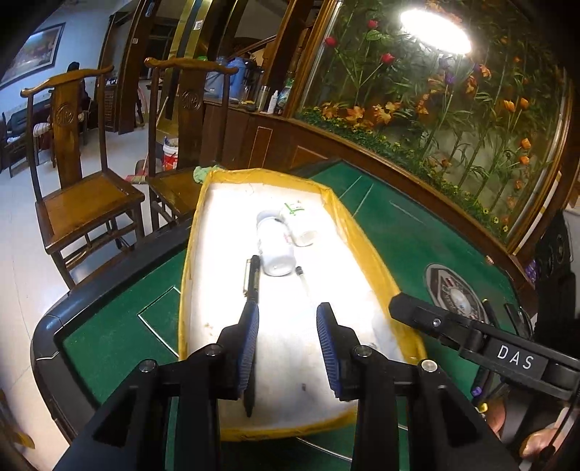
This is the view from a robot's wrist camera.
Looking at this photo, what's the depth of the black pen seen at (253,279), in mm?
Roughly 204 mm.
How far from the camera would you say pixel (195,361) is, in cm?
Somewhere near 6.9 cm.
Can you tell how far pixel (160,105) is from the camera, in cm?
Close to 159.6 cm.
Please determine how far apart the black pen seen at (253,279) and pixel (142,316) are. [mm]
Estimated: 108 mm.
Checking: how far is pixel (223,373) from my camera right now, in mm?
It's 68 mm away.
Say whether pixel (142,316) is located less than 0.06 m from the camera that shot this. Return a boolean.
false
